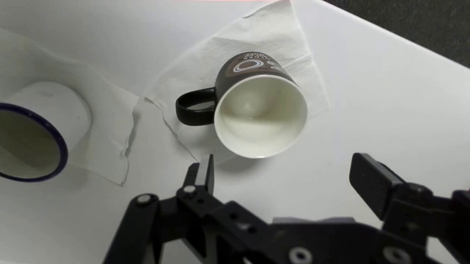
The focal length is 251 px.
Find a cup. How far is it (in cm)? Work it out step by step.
Location: (55, 106)
Opposite edges: (45, 81), (45, 179)
Size in pixels = 179 - 81 = 98 px
Actual size ~ 11.1 cm
Depth = focal length * actual size / size in pixels = 251 * 11.1 / 98 = 28.4 cm
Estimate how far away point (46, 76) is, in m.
0.291
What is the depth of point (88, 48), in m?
0.279
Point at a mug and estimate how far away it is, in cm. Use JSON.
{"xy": [253, 68], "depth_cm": 23.2}
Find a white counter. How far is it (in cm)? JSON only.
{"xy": [367, 128], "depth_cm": 35.8}
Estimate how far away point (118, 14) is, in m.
0.264
